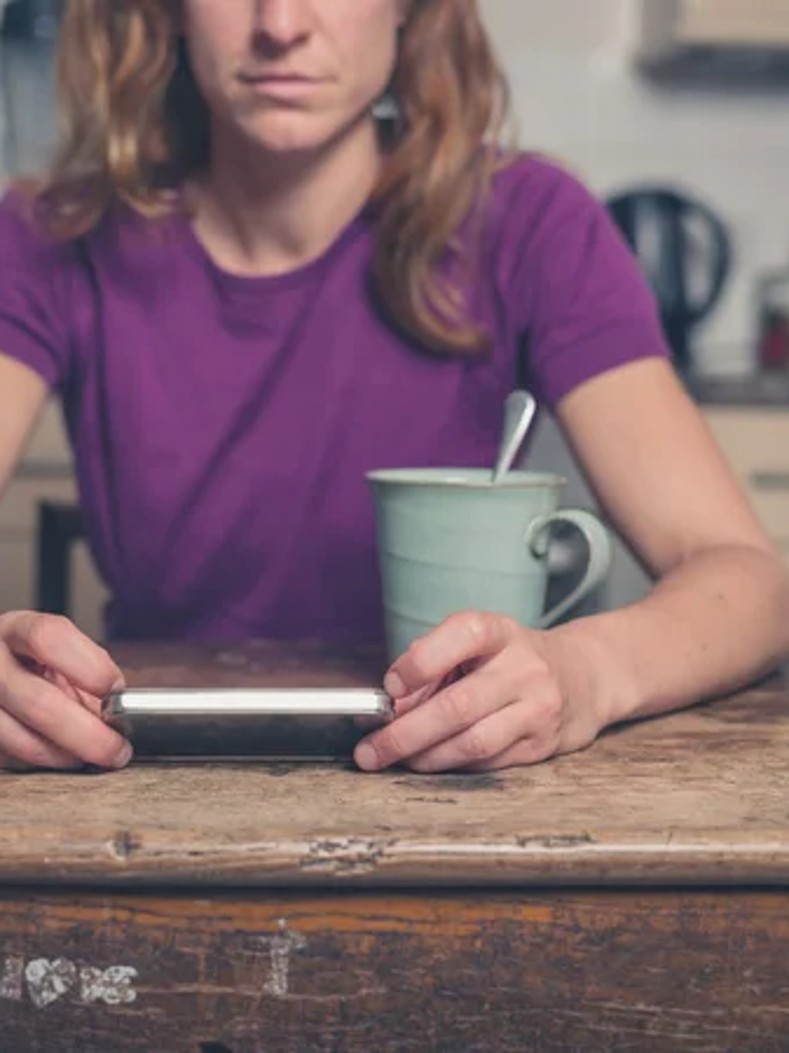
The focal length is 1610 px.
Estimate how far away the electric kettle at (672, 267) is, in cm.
258.4
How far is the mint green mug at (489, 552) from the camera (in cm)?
82.1
